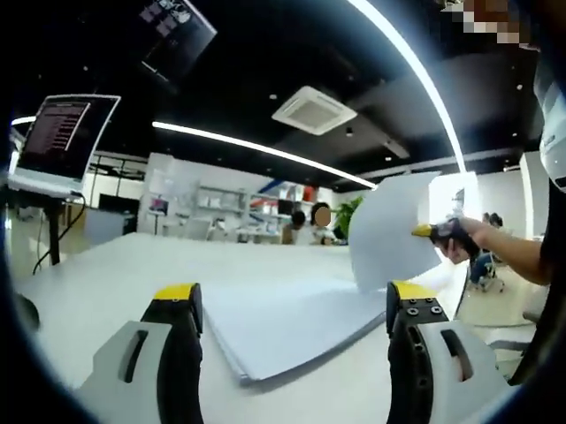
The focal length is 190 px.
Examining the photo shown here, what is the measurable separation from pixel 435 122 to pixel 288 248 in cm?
339.7

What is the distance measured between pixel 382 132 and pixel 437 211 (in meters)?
3.18

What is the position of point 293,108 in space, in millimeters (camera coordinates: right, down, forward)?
(12, -1363, 2348)

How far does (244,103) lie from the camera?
8.298 ft

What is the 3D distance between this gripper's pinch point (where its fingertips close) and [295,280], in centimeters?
33.8

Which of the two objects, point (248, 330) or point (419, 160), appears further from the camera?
point (419, 160)

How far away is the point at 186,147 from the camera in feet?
13.52

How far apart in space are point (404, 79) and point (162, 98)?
3.62m

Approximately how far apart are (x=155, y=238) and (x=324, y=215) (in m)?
1.64

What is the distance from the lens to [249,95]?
235.8 cm

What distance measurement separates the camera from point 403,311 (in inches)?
2.78

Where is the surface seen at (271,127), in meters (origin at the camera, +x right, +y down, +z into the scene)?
(-0.380, -1.474, 3.273)

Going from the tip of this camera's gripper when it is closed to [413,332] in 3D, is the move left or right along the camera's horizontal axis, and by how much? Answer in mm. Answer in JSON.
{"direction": "right", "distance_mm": 54}

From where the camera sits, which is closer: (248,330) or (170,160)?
(248,330)

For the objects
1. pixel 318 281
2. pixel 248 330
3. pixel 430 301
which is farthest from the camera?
pixel 318 281

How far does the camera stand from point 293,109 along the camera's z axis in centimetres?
238.9

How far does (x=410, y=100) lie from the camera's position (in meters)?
2.04

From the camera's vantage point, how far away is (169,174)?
435.2 centimetres

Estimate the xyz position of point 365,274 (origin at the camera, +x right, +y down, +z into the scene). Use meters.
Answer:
(0.156, 0.145, 0.359)

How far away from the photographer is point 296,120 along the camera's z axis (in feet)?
8.68

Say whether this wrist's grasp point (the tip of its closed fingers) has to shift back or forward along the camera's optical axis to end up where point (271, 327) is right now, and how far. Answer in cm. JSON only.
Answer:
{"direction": "forward", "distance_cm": 6.4}

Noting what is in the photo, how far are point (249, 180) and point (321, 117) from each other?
3655 mm

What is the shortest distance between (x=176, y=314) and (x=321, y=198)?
626.4cm

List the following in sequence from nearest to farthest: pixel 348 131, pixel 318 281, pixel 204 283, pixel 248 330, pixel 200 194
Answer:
1. pixel 248 330
2. pixel 204 283
3. pixel 318 281
4. pixel 348 131
5. pixel 200 194

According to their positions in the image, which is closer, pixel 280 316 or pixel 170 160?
pixel 280 316

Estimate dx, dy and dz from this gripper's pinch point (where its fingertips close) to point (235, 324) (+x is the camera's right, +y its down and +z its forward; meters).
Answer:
(-0.064, 0.088, 0.056)

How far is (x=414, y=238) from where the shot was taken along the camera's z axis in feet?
1.17
